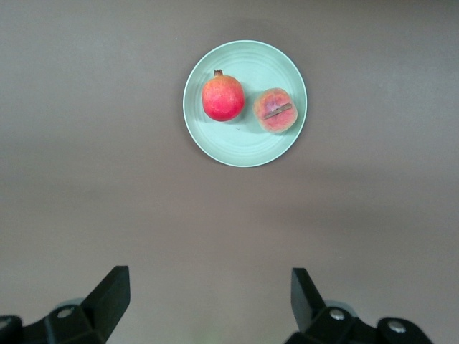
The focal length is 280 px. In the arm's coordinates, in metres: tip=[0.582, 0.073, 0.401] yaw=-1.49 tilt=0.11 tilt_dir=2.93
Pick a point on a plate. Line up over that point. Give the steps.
Plate: at (238, 142)
Spot straight below the gripper: (229, 160)
Offset right in the picture: about 0.017 m
Offset up in the picture: about 0.033 m
Picture right, in the arm's axes = (cos(yaw), sin(yaw)) = (cos(-1.49), sin(-1.49)) = (0.081, -0.997)
Picture up, in the arm's axes = (-sin(yaw), cos(yaw)) = (0.997, 0.081)
Move = offset right * picture right + offset up * picture up = 0.017 * (0.081, -0.997) + 0.033 * (0.997, 0.081) = (0.034, -0.014) m
New position = tip + move = (0.582, 0.073) + (0.034, -0.014) = (0.616, 0.059) m
Length of the move = sqrt(0.034^2 + (-0.014)^2) = 0.037 m
Lined up before moving (within 0.02 m)? 0.037 >= 0.02, so no
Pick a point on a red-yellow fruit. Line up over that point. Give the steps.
Red-yellow fruit: at (224, 99)
Spot straight below the gripper: (229, 160)
Offset right in the picture: about -0.007 m
Offset up in the picture: about 0.112 m
Picture right, in the arm's axes = (cos(yaw), sin(yaw)) = (cos(-1.49), sin(-1.49)) = (0.081, -0.997)
Picture up, in the arm's axes = (-sin(yaw), cos(yaw)) = (0.997, 0.081)
Move = offset right * picture right + offset up * picture up = -0.007 * (0.081, -0.997) + 0.112 * (0.997, 0.081) = (0.111, 0.016) m
New position = tip + move = (0.582, 0.073) + (0.111, 0.016) = (0.693, 0.089) m
Length of the move = sqrt(0.111^2 + 0.016^2) = 0.112 m
Lined up before moving (within 0.02 m)? 0.112 >= 0.02, so no
